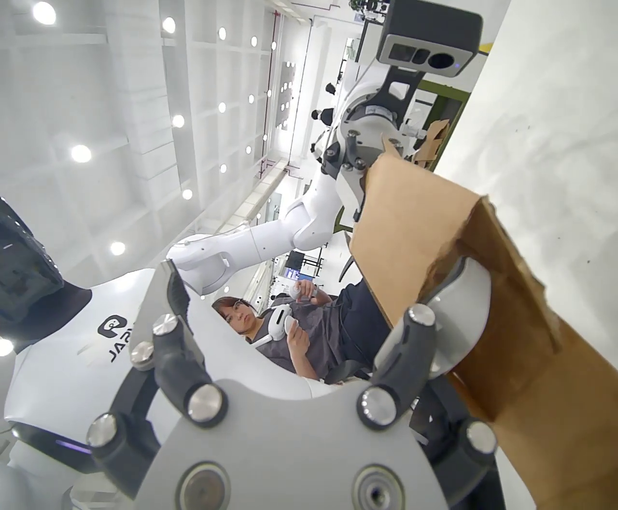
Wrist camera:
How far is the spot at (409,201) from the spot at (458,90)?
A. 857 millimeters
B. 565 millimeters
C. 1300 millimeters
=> A
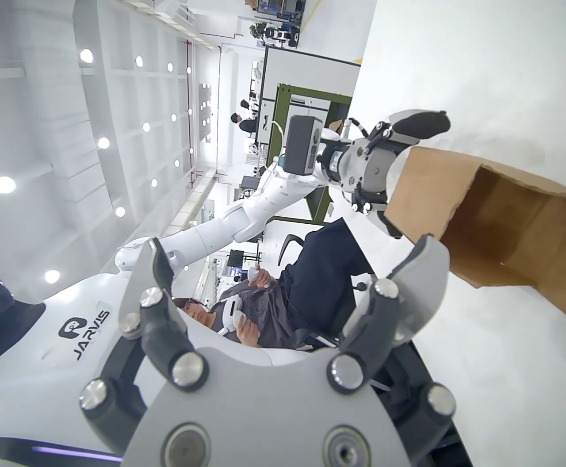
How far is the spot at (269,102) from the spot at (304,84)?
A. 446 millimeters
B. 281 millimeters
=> B
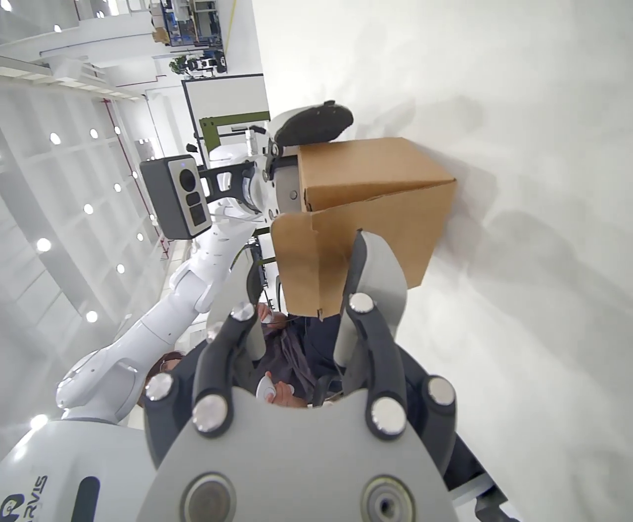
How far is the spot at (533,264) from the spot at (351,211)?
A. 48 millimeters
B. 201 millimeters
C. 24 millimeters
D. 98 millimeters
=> D
